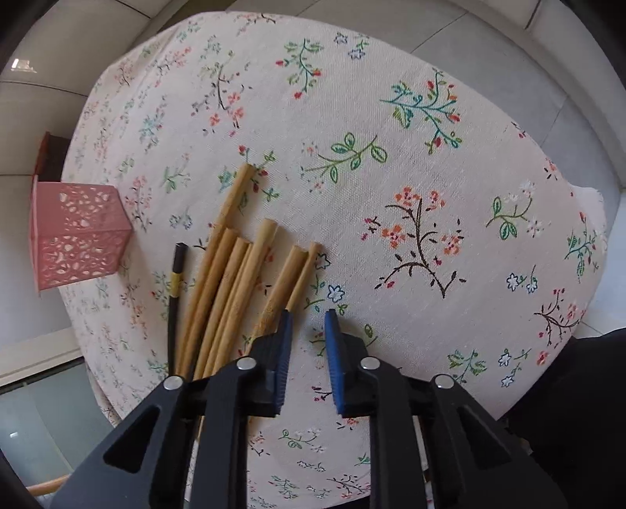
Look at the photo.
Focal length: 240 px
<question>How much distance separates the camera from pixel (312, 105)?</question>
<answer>Approximately 118 mm.</answer>
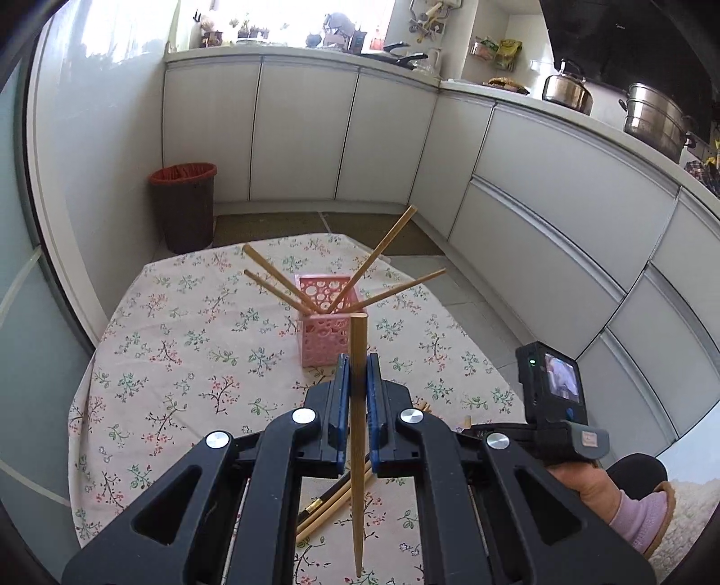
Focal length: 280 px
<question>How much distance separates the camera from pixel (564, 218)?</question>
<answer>Approximately 633 mm.</answer>
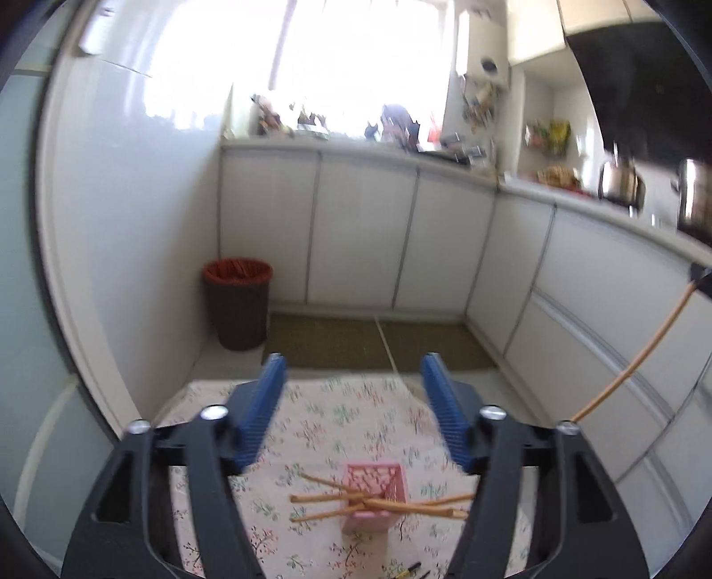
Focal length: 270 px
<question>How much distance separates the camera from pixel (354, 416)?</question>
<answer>Approximately 475 mm.</answer>
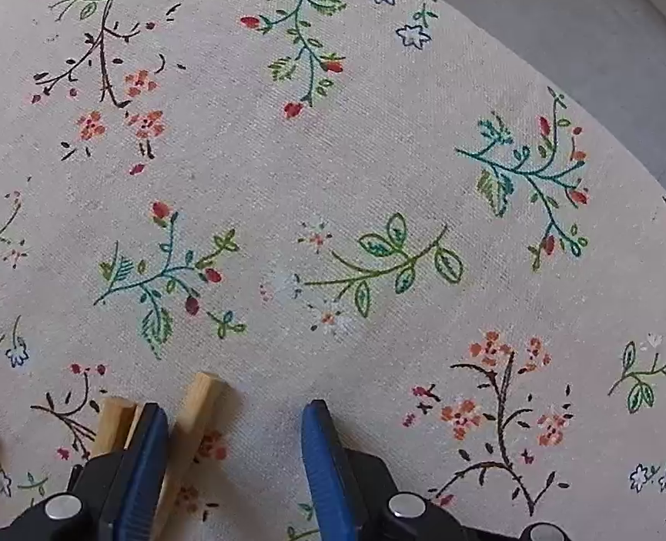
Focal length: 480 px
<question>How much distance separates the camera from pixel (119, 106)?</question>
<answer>Approximately 131 mm.</answer>
